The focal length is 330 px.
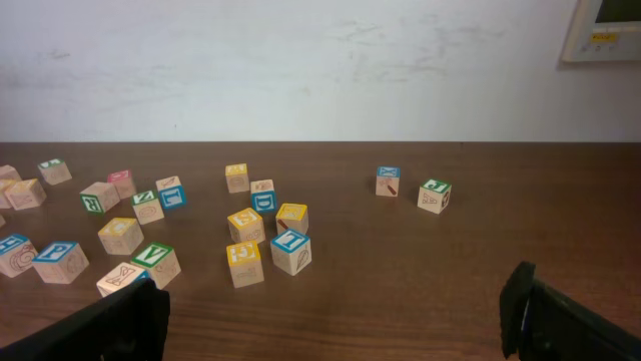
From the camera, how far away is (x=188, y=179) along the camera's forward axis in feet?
1.703

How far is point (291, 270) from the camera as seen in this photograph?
12.78 inches

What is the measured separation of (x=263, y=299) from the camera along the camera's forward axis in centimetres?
30.6

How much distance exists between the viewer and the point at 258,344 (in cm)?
26.6

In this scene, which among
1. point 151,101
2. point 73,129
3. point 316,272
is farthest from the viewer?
point 73,129

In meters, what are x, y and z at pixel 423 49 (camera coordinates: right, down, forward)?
(0.175, -0.216, 0.536)

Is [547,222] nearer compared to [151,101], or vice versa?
[547,222]

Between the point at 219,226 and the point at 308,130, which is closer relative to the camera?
the point at 219,226

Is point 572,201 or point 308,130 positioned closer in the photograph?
point 572,201

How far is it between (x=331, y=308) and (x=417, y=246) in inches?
5.02

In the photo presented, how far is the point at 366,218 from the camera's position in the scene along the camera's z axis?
0.411 metres

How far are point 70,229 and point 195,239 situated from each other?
0.175 metres

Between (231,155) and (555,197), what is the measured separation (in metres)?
0.506

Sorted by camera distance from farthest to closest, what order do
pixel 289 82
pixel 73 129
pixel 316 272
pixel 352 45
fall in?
pixel 73 129 > pixel 289 82 > pixel 352 45 > pixel 316 272

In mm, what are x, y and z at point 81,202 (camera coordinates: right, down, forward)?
(-345, 32, 471)

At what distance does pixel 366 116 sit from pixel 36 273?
1.693 ft

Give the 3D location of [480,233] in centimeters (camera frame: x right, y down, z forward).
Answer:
(19.0, 6.2, 37.7)

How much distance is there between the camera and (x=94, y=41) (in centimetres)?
57.5

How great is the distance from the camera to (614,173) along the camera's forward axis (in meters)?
0.484

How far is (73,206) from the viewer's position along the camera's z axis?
1.520 ft

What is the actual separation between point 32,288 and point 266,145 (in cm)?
39.5

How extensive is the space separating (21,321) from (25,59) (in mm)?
545

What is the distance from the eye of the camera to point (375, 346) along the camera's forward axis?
26.0 cm
